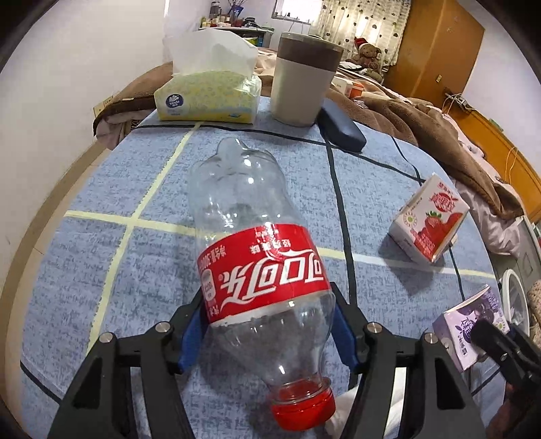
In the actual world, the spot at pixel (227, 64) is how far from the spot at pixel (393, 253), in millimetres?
About 285 millimetres, straight-line.
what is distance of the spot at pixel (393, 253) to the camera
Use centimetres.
It's roughly 15.9 centimetres from the lens.
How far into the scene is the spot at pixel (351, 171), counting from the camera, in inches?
It's 8.5 inches away.
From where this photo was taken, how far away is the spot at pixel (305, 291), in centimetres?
About 8.0 centimetres.
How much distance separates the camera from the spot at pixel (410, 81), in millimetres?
About 1217 millimetres.
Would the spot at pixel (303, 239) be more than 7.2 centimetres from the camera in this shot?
yes
